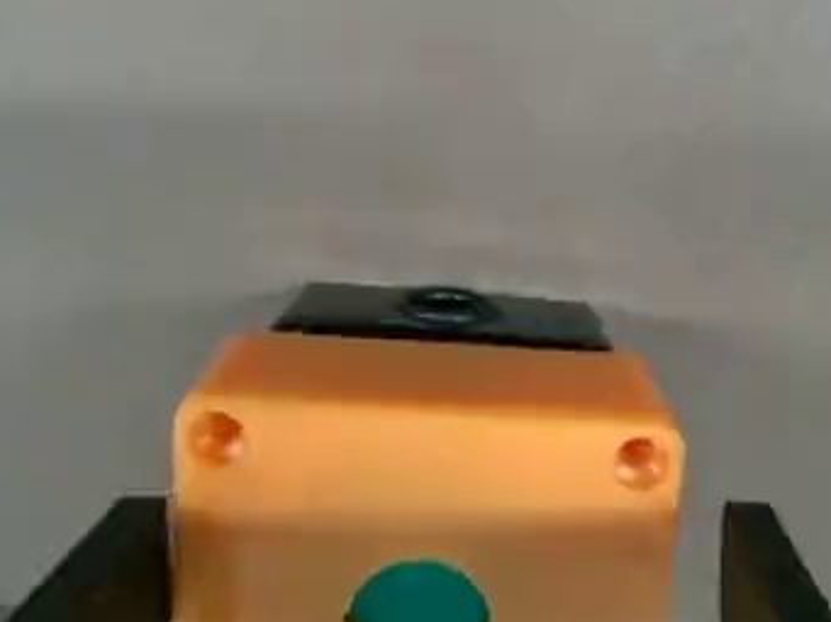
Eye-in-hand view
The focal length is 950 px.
* **measured fingertip distance to the green button at (x=417, y=615):** 2 centimetres
* **fingertips → the orange box at (x=332, y=457):** 3 centimetres
